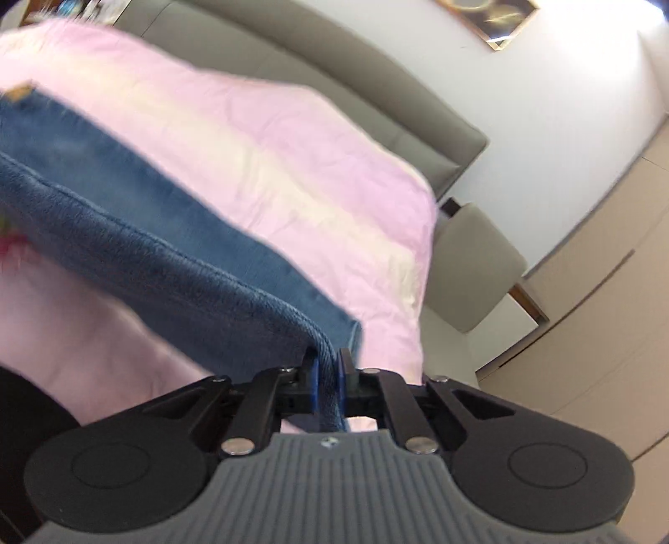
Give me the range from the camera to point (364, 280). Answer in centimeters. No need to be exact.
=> Approx. 62 cm.
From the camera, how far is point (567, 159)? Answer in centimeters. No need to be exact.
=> Approx. 117 cm.
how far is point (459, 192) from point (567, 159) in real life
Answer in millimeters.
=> Approx. 652 mm.
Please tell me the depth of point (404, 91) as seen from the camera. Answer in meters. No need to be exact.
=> Approx. 1.03 m.
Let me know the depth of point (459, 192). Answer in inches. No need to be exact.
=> Approx. 53 in.
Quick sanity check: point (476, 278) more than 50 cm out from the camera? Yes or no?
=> Yes.
